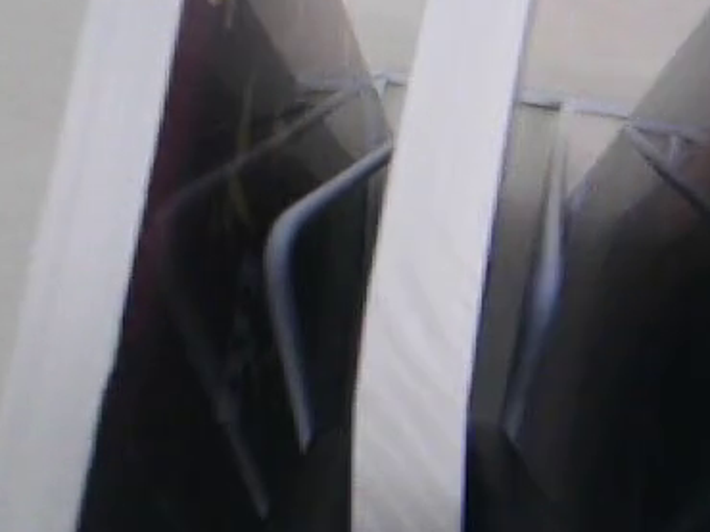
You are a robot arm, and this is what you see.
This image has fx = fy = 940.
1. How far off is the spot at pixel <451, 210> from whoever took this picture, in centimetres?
9.1 centimetres
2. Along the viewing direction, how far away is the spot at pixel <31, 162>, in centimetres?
34.2 centimetres
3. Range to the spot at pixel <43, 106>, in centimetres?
34.6 centimetres
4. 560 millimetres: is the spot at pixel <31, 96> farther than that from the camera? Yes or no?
no
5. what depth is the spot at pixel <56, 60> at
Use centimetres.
35.0 centimetres
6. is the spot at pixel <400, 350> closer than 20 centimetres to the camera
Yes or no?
yes
